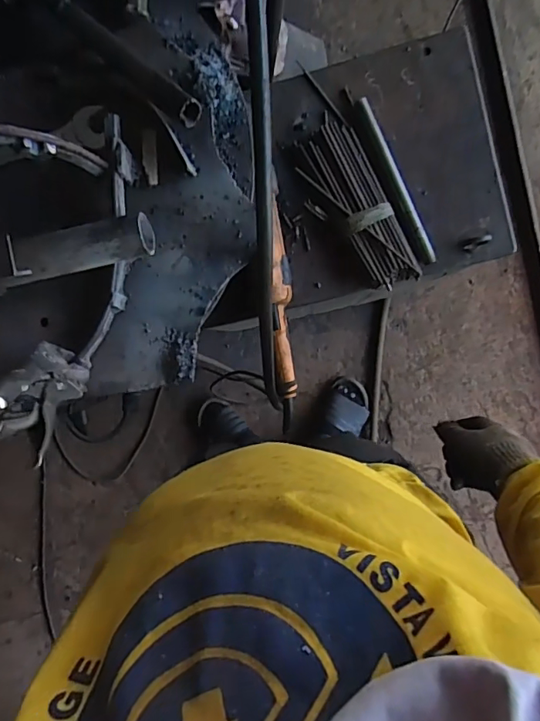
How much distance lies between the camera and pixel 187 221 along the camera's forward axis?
0.417 metres

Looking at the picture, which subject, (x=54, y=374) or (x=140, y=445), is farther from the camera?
(x=140, y=445)

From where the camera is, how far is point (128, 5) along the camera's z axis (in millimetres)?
421

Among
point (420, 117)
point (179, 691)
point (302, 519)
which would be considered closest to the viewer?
point (179, 691)

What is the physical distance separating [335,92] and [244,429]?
2.482 ft

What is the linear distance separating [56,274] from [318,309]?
35.20 inches

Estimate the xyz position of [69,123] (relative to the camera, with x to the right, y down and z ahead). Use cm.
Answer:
(-16.7, -19.7, 42.2)

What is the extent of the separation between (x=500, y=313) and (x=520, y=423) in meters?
0.273

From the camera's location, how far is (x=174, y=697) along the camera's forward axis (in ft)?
0.689

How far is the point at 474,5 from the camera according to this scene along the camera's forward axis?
1123 mm

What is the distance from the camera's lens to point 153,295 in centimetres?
41.9

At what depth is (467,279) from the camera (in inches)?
47.33

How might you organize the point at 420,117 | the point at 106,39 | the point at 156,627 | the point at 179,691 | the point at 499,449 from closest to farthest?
1. the point at 179,691
2. the point at 156,627
3. the point at 106,39
4. the point at 499,449
5. the point at 420,117

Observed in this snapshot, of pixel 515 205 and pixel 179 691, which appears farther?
pixel 515 205

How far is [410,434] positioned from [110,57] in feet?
3.431

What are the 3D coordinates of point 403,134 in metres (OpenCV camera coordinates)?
(0.185, -0.313, 0.704)

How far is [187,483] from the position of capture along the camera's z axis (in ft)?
1.082

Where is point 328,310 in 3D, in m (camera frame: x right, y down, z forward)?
(0.142, -0.121, 1.234)

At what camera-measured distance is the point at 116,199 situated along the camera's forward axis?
40.0 cm

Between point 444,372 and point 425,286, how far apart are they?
21.3cm

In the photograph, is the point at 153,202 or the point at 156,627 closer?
the point at 156,627

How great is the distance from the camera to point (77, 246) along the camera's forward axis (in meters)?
0.377

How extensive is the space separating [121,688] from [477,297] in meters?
1.177
